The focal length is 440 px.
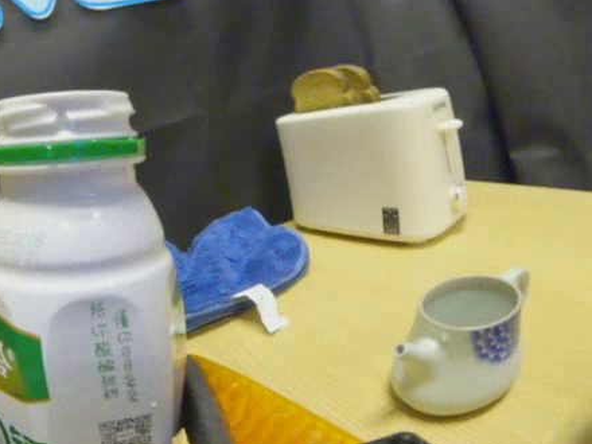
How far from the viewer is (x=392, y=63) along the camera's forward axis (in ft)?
2.171

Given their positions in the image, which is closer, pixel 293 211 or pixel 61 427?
pixel 61 427

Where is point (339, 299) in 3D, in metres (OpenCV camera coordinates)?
(0.046, 0.080, 0.404)

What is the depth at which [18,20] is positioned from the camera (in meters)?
0.386

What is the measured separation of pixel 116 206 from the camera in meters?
0.086

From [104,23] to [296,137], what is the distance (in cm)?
30.3

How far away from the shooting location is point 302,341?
0.342 metres

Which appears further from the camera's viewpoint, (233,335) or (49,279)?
(233,335)

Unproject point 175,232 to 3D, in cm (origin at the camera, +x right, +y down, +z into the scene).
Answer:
(-16.3, 1.6, 56.8)

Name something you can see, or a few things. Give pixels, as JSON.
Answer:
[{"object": "white teapot", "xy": [463, 347]}]

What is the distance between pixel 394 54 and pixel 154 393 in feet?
2.279

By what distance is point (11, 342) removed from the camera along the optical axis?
73 millimetres

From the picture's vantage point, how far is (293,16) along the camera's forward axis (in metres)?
0.614

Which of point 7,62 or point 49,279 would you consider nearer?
point 49,279

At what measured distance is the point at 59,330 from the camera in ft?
0.248

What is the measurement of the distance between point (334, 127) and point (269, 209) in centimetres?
20.9

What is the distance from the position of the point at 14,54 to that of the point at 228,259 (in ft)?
1.221

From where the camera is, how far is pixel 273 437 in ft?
0.317
